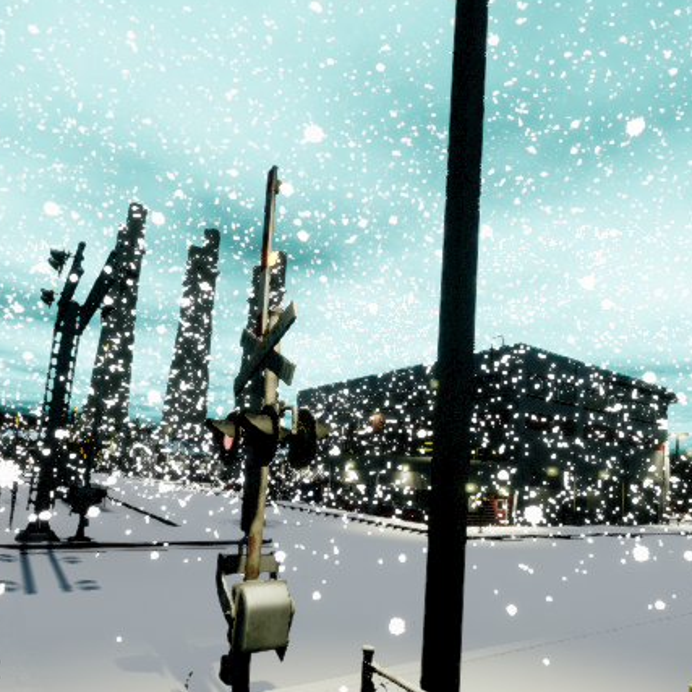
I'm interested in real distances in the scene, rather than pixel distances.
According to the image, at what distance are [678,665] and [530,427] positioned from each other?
114 feet

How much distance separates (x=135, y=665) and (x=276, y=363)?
19.8ft

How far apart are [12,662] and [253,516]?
5250mm

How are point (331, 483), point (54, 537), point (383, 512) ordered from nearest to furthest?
point (54, 537), point (383, 512), point (331, 483)

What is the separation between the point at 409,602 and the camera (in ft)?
44.3

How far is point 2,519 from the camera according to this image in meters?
25.8

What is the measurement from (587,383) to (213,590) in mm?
42468

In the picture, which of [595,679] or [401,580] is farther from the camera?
[401,580]

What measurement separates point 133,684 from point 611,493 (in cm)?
4993

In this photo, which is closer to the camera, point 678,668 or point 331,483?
point 678,668

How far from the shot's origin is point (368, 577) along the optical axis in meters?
16.6

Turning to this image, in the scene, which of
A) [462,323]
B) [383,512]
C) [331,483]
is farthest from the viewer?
[331,483]

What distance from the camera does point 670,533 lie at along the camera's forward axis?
134 ft

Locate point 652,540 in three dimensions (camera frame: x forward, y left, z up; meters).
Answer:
(35.67, -23.08, -14.70)

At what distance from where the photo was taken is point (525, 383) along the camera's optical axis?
41.9m

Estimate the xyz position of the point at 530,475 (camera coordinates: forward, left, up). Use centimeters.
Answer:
(4079, -1539, -1090)

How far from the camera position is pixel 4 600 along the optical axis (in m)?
11.7

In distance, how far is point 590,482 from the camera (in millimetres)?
45541

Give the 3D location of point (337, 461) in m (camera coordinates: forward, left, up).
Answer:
(48.38, 0.61, -11.19)

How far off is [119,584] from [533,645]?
1108cm

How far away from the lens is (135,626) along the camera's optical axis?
10475 mm

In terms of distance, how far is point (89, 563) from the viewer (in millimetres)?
16958

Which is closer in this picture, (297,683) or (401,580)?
(297,683)
